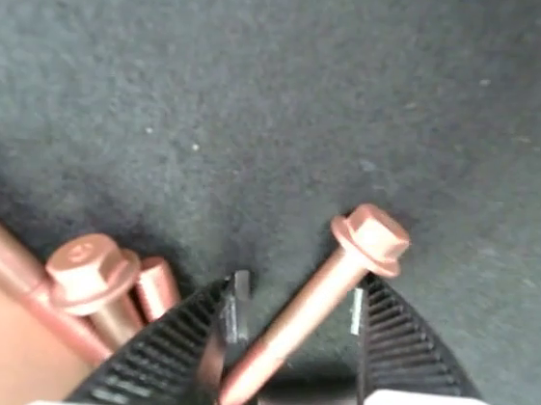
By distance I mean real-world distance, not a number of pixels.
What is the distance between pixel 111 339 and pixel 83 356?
1.5 centimetres

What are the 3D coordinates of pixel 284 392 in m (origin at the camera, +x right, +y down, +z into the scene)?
(0.005, 0.066, 0.152)

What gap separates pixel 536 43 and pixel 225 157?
81mm

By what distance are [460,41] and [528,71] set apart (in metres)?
0.020

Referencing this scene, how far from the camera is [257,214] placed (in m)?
0.122

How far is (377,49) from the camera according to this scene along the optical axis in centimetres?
10.4

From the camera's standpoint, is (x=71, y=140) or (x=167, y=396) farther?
(x=71, y=140)

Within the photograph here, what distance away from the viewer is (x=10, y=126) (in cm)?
10.8

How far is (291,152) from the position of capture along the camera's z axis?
0.114 metres

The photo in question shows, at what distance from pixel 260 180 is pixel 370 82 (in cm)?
3.7

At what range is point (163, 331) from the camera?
0.095 metres

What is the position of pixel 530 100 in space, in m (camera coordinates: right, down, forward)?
(0.066, -0.026, 0.111)

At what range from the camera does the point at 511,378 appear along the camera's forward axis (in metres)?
0.155

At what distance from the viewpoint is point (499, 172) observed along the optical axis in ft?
0.392

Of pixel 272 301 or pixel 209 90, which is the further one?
pixel 272 301

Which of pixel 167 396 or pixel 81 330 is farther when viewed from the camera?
pixel 81 330

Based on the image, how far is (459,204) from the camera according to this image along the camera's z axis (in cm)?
12.3
